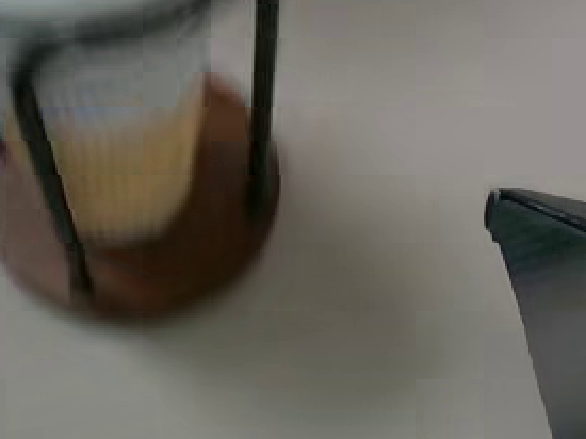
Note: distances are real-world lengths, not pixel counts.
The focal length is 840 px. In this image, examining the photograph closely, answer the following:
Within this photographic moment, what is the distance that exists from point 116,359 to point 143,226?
0.138ft

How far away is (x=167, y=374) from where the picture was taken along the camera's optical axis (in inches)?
10.18

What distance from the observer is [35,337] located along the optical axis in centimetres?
25.9

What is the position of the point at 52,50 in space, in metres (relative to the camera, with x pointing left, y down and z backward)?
(0.049, -0.035, -0.165)

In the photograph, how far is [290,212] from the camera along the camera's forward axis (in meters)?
0.29

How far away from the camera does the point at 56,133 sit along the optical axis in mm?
194

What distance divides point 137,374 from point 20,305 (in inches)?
1.74

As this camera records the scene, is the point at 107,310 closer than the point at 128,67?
No

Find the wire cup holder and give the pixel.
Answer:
[133,237]

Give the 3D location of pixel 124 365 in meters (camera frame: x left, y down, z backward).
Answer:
(0.052, 0.045, -0.258)

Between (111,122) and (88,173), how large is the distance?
0.02 meters

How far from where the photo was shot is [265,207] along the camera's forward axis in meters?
0.28

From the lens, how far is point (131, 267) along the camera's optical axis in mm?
262

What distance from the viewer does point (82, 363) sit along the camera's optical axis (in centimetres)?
25.7

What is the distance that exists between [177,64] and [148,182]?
46 mm

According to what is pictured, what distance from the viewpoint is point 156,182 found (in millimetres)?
231
